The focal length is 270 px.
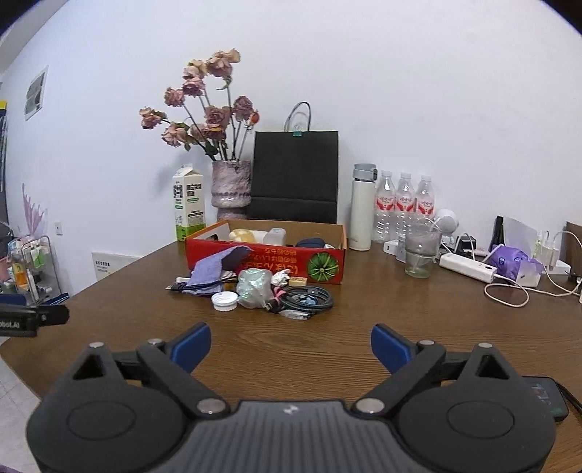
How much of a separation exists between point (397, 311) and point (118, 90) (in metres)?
1.368

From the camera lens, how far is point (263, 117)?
0.792m

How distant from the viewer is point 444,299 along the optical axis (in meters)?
0.450

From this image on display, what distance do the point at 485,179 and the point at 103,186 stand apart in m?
1.576

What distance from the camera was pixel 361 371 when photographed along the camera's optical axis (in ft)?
0.937

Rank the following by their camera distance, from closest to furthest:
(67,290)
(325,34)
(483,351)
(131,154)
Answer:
(483,351), (325,34), (131,154), (67,290)

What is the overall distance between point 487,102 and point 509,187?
298 mm

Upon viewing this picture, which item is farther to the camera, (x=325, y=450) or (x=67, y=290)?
(x=67, y=290)

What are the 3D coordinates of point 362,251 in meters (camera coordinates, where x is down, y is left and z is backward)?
(-0.030, -0.190, -0.717)

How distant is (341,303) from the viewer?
441mm

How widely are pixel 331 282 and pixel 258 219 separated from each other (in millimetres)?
377

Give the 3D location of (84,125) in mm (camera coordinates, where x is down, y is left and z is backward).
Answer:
(-704, 1068, -945)

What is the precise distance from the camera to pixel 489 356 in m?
0.071

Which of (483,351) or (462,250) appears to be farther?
(462,250)

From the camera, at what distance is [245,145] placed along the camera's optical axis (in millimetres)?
818

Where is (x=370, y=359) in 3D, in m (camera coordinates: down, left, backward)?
(0.118, -0.096, -0.306)

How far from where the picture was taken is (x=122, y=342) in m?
0.308

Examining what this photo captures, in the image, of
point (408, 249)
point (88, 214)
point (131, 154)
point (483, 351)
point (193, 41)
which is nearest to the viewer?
point (483, 351)

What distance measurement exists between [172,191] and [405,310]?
922mm

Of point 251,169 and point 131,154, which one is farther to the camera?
point 131,154

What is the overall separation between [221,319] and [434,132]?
0.796 meters

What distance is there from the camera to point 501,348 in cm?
29.4

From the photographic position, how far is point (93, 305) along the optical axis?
1.281 feet
